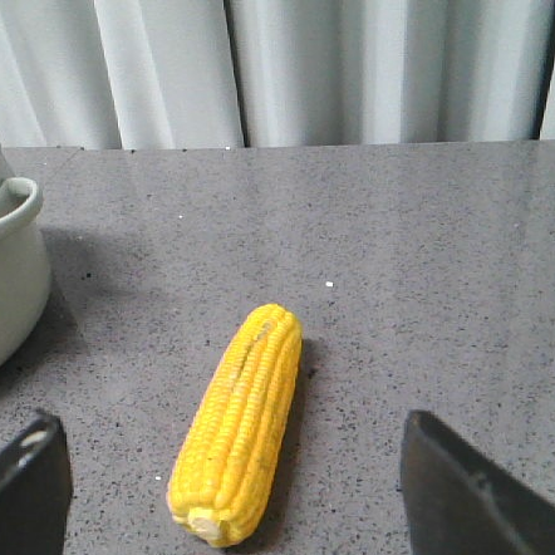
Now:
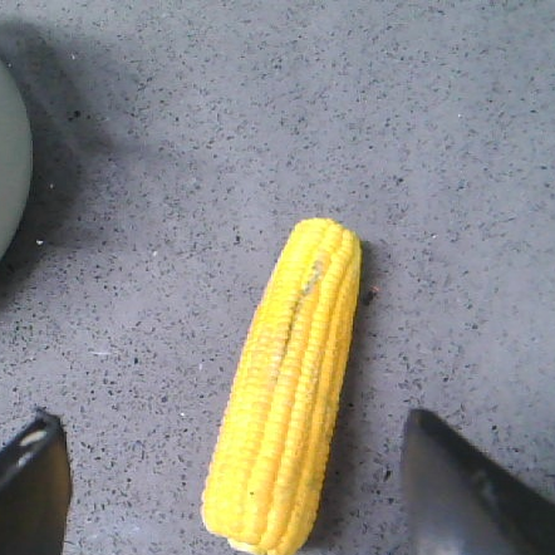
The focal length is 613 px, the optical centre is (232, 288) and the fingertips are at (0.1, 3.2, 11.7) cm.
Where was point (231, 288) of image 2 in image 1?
[201, 372]
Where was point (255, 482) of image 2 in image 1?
[213, 452]
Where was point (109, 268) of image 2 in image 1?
[102, 364]
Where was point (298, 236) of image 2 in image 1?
[252, 315]
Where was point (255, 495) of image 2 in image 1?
[213, 460]
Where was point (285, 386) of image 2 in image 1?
[239, 391]
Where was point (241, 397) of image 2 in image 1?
[205, 406]
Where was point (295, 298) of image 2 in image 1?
[249, 343]
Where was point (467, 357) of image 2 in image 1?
[391, 407]
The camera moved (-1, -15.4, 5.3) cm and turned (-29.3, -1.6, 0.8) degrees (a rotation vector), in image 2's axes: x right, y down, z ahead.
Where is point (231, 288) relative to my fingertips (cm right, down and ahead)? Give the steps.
Match in image 1: (201, 372)
Lens distortion: small
With the camera's turn undone = (201, 372) rotated by (29.3, 1.6, -0.8) degrees = (216, 47)
Parallax in y = 47 - 288 = -241 px
Pixels from centre = 47 - 288 = -241 px
Depth = (focal length * move down - pixels from centre * move ahead) / parallax = (613 * (-15.4) - (-241) * 5.3) / (-241) = (-9440.2 - (-1277.3)) / (-241) = -8162.9 / (-241) = 33.9 cm
Right of the camera = (x - centre x) * depth / focal length = (231 - 232) * 33.9 / 613 = -0.1 cm
Down from the camera = (y - centre y) * depth / focal length = (288 - 288) * 33.9 / 613 = 0.0 cm
Offset = (right, down, depth) - fingertips = (-0.1, 0.0, 33.9) - (0.1, 3.2, 11.7) = (-0.2, -3.2, 22.2) cm
Between the fingers? no
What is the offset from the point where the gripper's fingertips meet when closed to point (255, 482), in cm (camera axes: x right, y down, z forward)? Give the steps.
Match in image 1: (213, 452)
Lens distortion: small
With the camera's turn undone = (213, 452) rotated by (29.3, 1.6, -0.8) degrees = (231, 132)
Parallax in y = 132 - 482 = -350 px
Pixels from centre = 132 - 288 = -156 px
Depth = (focal length * move down - pixels from centre * move ahead) / parallax = (613 * (-15.4) - (-156) * 5.3) / (-350) = (-9440.2 - (-826.8)) / (-350) = -8613.4 / (-350) = 24.6 cm
Right of the camera = (x - centre x) * depth / focal length = (255 - 232) * 24.6 / 613 = 0.9 cm
Down from the camera = (y - centre y) * depth / focal length = (482 - 288) * 24.6 / 613 = 7.8 cm
Offset = (right, down, depth) - fingertips = (0.9, 7.8, 24.6) - (0.1, 3.2, 11.7) = (0.8, 4.6, 12.9) cm
Between the fingers? no
